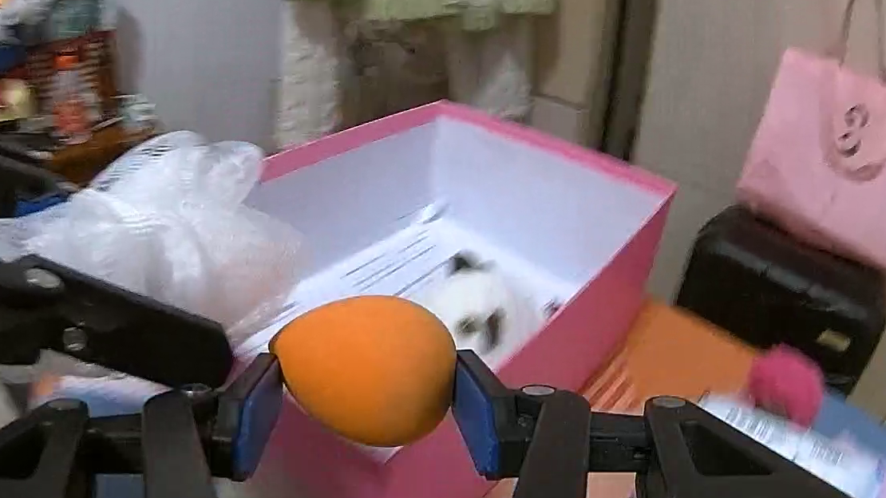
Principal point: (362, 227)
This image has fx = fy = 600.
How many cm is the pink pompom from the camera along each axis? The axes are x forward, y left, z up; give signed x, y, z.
27.0, -24.3, -8.7
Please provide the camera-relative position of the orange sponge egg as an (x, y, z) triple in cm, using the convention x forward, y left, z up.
12.7, -0.2, -2.9
